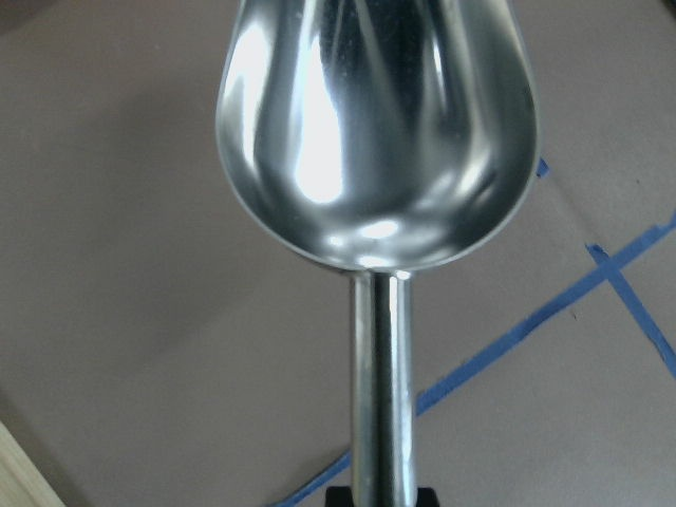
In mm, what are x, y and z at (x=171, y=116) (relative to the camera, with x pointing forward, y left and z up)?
(296, 102, 82)

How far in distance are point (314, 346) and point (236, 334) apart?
0.153ft

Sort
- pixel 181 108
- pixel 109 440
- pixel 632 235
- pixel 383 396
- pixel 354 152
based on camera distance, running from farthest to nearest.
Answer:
pixel 632 235
pixel 181 108
pixel 109 440
pixel 354 152
pixel 383 396

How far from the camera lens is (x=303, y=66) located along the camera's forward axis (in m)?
0.145

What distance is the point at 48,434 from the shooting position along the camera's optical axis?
273 millimetres

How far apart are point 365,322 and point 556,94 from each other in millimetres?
276

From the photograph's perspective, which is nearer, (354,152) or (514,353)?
(354,152)

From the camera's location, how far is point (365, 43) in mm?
144

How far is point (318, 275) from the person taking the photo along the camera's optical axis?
296mm

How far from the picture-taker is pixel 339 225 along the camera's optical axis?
0.141 m

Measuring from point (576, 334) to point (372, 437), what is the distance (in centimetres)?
24.1

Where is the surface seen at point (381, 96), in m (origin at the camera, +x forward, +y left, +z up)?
(0.145, -0.013, 0.046)

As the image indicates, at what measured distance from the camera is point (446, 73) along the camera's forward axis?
0.475 ft

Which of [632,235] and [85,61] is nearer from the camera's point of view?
[85,61]

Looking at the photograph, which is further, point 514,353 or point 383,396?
point 514,353

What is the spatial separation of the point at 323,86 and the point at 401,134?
1.07 inches

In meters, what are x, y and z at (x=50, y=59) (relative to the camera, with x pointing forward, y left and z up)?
(0.293, 0.174, 0.116)

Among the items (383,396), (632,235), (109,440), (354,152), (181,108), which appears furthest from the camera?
(632,235)

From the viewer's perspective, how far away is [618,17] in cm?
33.5

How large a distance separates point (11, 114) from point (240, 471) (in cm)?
24.9

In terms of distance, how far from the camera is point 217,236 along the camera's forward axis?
292 mm

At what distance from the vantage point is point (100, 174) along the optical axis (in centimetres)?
28.9

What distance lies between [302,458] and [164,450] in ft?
0.259
